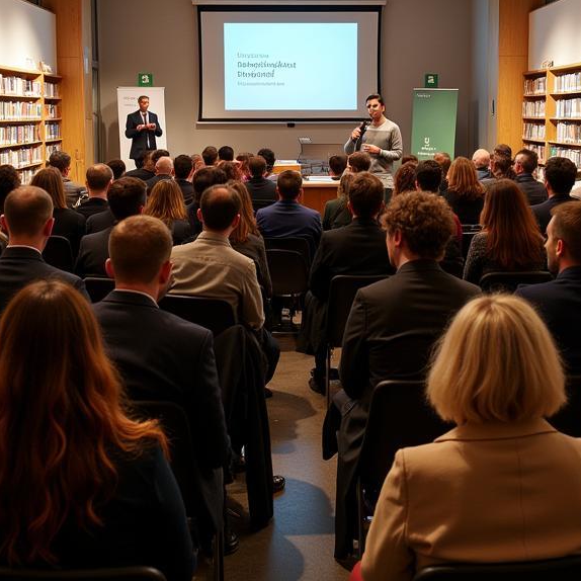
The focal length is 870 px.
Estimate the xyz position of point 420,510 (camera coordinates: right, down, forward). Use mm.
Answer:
(230, 386, 1567)

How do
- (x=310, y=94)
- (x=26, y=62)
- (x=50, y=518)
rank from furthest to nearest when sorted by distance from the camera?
1. (x=310, y=94)
2. (x=26, y=62)
3. (x=50, y=518)

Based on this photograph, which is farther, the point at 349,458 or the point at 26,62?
the point at 26,62

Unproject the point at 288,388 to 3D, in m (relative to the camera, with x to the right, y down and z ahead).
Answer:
(-0.01, 0.59, 5.35)

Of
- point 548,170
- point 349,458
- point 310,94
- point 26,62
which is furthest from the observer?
point 310,94

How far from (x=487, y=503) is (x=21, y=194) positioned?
231 centimetres

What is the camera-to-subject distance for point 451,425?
2.64 m

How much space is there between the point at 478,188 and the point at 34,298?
5.05 m

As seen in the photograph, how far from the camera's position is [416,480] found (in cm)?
155

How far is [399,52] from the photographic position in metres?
15.4

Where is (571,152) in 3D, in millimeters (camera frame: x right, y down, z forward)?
(3986, -1958, 12078)

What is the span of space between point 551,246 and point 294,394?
2.33 metres

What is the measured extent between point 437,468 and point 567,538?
0.28 metres

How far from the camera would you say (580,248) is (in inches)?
110

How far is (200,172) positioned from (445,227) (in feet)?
9.64

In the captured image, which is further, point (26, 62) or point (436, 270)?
point (26, 62)

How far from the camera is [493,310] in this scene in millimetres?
1593

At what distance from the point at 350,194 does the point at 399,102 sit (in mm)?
11647

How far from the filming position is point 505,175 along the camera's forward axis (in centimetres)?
737

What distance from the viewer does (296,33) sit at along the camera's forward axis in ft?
49.5

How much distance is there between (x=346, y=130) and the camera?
609 inches

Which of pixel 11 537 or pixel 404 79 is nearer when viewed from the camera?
pixel 11 537

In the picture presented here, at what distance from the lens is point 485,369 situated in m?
1.55
